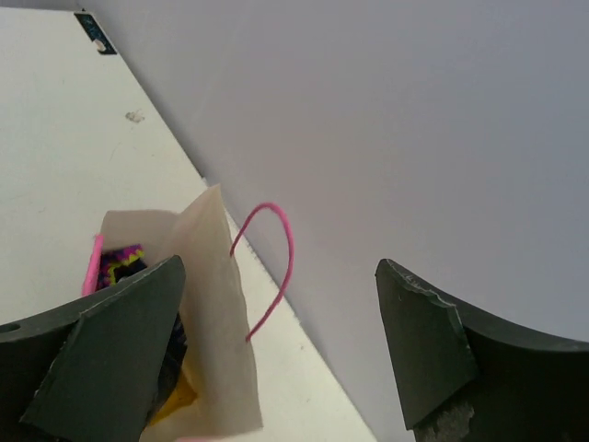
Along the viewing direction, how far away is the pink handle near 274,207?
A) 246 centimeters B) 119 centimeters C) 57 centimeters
C) 57 centimeters
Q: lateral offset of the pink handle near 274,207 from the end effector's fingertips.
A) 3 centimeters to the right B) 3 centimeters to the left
B) 3 centimeters to the left
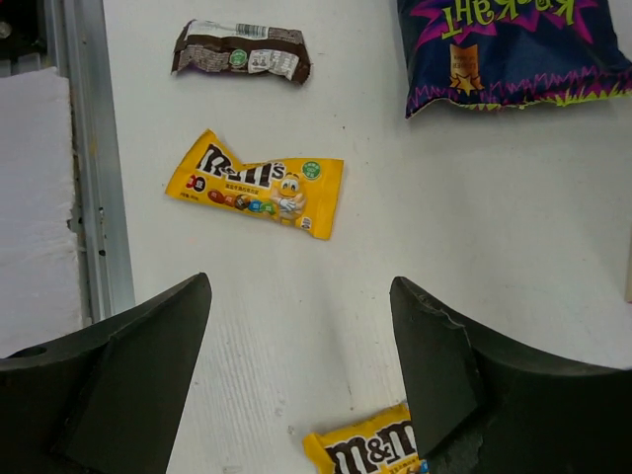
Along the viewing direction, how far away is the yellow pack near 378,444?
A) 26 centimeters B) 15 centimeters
A) 26 centimeters
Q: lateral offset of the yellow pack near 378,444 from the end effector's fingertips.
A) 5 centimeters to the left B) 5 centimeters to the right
B) 5 centimeters to the right
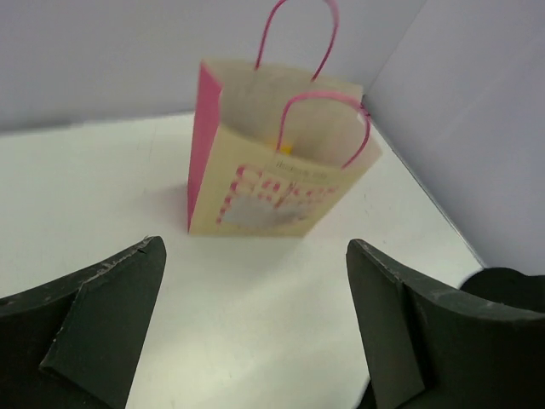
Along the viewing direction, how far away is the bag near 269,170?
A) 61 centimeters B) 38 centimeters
B) 38 centimeters
